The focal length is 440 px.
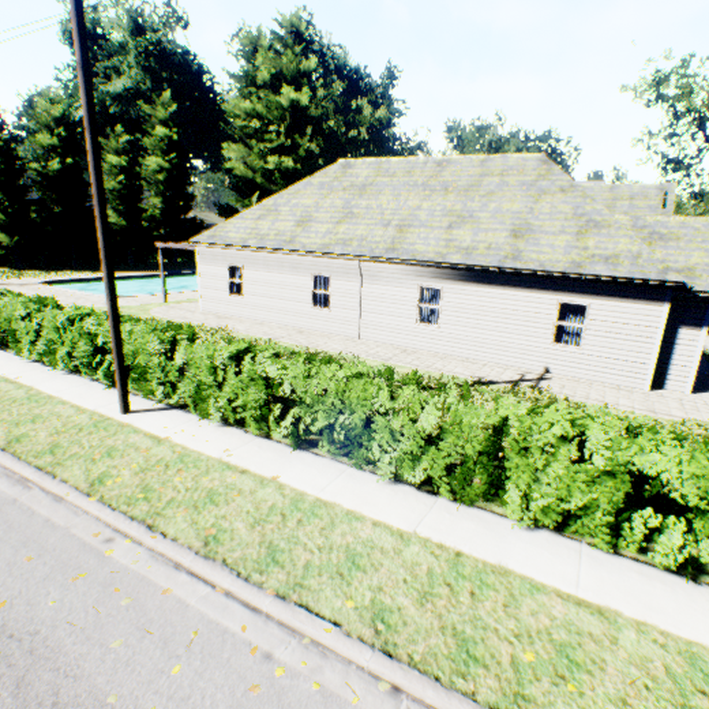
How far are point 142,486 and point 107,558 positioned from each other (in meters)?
1.56

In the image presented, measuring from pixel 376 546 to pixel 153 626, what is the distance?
2.82 meters

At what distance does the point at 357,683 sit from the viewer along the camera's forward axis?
4.30 metres

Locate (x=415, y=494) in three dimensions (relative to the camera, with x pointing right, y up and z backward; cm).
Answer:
(105, -238, -733)

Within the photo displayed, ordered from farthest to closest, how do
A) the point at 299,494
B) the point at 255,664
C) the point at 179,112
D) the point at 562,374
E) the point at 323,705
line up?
the point at 179,112
the point at 562,374
the point at 299,494
the point at 255,664
the point at 323,705

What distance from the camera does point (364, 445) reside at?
8488 millimetres

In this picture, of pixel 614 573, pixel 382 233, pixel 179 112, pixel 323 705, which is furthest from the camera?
pixel 179 112

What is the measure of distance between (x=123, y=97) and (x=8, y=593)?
180ft

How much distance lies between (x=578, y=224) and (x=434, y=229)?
515 centimetres

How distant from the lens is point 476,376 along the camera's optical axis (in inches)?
553

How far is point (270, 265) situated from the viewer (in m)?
20.2

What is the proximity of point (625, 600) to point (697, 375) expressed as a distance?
539 inches

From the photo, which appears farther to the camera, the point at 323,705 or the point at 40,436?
the point at 40,436

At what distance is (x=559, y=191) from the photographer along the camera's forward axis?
16.1 metres

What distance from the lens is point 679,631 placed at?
187 inches

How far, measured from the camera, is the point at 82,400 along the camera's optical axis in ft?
35.7

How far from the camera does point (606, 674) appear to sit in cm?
426

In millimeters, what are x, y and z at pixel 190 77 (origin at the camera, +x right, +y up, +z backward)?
(-20481, 34885, -57036)

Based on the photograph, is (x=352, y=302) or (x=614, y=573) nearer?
(x=614, y=573)

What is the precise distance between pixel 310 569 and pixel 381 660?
1.53 metres

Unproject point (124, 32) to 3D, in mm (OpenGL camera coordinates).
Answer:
(-23397, 33048, -46990)

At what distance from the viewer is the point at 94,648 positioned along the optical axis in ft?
15.3

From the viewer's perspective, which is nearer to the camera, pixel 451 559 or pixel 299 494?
pixel 451 559
